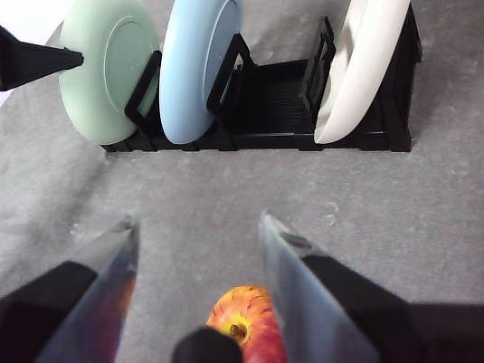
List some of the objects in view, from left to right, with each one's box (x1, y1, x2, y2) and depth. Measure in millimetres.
black dish rack: [102, 6, 422, 152]; 481 mm
red and yellow apple: [207, 285, 287, 363]; 283 mm

